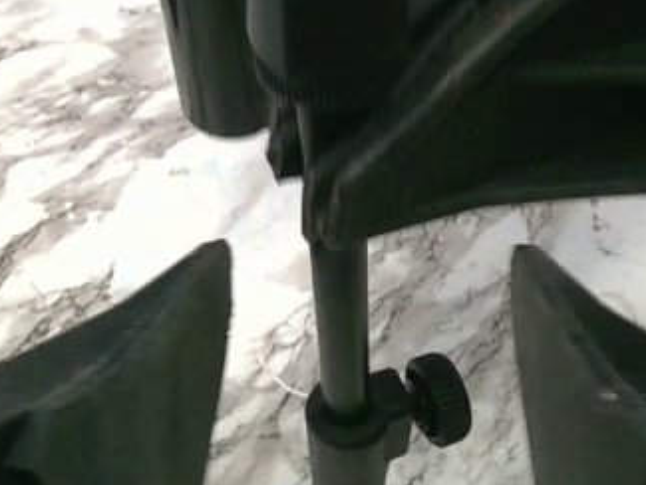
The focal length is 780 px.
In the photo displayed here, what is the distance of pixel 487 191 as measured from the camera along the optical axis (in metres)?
0.127

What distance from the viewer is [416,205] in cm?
12.1

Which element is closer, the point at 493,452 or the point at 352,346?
the point at 352,346

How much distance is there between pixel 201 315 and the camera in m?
0.124

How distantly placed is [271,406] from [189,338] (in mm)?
247

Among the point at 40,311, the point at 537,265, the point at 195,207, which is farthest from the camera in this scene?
the point at 195,207

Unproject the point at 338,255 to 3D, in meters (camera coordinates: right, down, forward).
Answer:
(0.003, 0.002, 0.136)

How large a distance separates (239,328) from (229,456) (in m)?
0.064

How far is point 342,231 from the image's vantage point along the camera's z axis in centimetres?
11.8

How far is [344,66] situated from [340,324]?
0.059 m

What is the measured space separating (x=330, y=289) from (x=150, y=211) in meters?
0.309

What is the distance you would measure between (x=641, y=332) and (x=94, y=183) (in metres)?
0.394

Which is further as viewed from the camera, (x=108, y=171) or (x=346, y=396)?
(x=108, y=171)

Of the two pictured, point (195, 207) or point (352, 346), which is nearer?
point (352, 346)

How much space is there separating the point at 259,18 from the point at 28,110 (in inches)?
16.99

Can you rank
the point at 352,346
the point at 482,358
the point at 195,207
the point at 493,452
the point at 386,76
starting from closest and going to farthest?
the point at 386,76, the point at 352,346, the point at 493,452, the point at 482,358, the point at 195,207

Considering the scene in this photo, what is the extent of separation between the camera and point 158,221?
0.432 m

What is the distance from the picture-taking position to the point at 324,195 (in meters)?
0.116

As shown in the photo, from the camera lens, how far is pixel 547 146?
128 mm

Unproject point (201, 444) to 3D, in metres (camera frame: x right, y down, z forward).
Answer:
(-0.018, 0.031, 0.127)

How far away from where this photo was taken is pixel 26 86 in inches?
20.12

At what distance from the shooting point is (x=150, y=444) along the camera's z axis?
10.2 cm

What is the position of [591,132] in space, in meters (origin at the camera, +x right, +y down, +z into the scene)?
(0.047, -0.019, 0.132)
